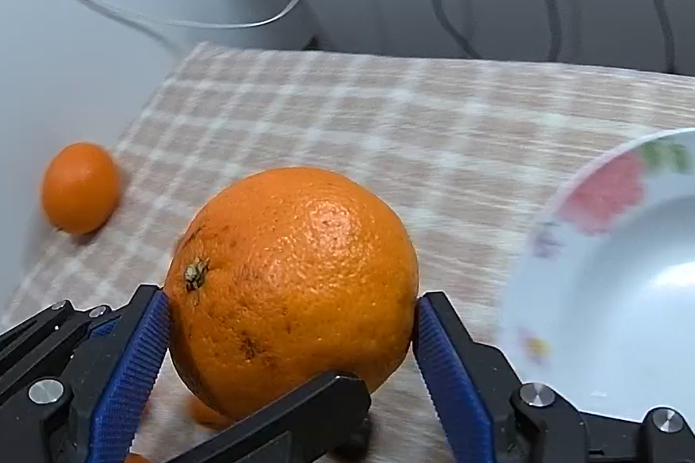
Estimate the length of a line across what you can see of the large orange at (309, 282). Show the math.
True size: about 6.2 cm
Edge pixels: (171, 312), (415, 259)
Apparent size = sqrt((415 - 171)^2 + (312 - 259)^2) = 250 px
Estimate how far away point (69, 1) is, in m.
0.384
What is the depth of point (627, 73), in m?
0.219
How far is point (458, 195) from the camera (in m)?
0.233
